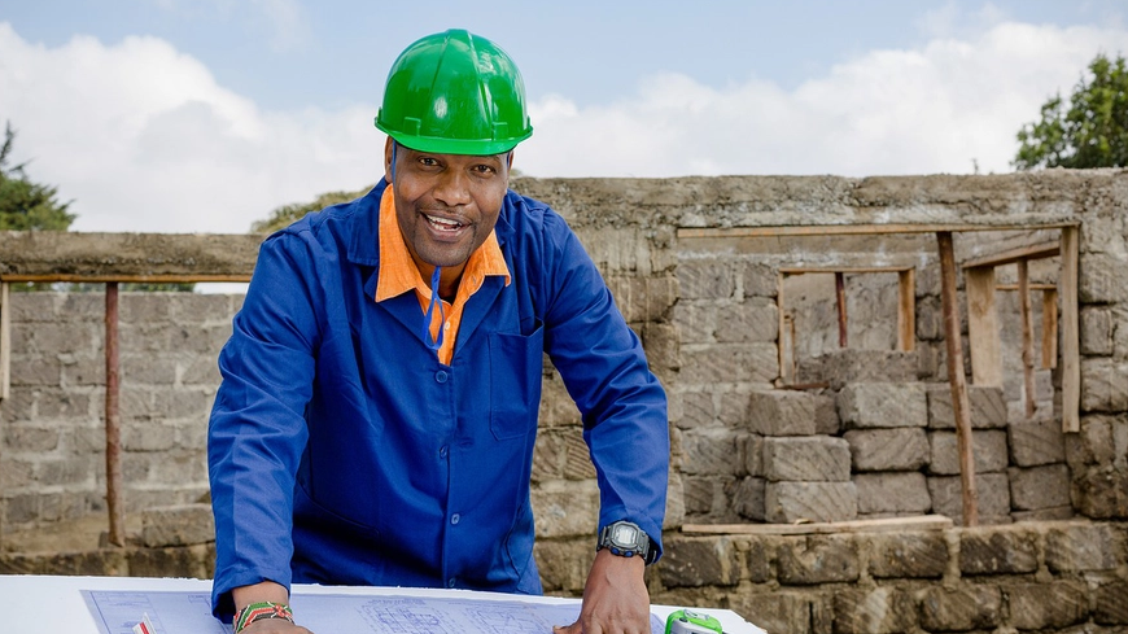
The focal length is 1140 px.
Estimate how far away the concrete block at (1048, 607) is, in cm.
498.0
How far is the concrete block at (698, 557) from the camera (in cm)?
480.1
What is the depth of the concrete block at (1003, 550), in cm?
494.9
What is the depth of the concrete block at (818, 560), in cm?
486.3
